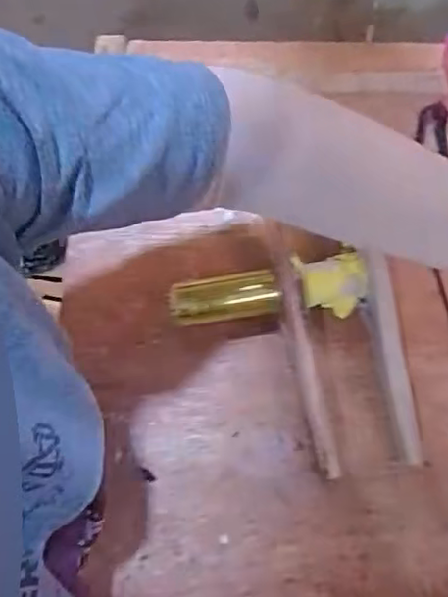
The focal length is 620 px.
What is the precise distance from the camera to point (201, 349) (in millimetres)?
507

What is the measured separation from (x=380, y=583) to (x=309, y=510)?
0.065 meters

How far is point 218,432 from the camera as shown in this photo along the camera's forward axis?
0.488 m

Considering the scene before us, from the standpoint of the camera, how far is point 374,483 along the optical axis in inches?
18.52

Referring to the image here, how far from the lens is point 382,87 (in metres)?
0.584

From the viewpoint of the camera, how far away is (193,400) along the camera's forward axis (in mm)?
495

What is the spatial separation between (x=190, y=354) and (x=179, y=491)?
9.9cm

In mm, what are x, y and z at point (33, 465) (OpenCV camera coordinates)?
(-87, 74, 303)

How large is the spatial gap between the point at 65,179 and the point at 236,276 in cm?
21.7

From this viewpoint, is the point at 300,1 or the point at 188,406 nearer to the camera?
the point at 188,406

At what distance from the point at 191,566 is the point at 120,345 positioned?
0.165 metres

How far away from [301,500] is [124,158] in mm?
296

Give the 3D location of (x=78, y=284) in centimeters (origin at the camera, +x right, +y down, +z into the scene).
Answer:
(-11.8, -1.5, 51.8)

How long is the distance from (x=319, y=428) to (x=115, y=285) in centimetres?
19.9

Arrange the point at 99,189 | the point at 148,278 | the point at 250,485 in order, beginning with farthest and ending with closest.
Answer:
the point at 148,278
the point at 250,485
the point at 99,189

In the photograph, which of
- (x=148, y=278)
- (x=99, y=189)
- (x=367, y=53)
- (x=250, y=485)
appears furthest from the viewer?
(x=367, y=53)

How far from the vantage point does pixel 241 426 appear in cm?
48.9

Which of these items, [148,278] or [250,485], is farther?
[148,278]

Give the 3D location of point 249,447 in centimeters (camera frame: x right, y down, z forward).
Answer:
(2.0, 10.8, 48.4)

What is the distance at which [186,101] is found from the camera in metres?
0.309

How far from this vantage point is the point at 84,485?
13.64 inches

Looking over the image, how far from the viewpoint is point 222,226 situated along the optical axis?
0.534 metres

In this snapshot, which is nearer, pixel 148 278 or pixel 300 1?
pixel 148 278
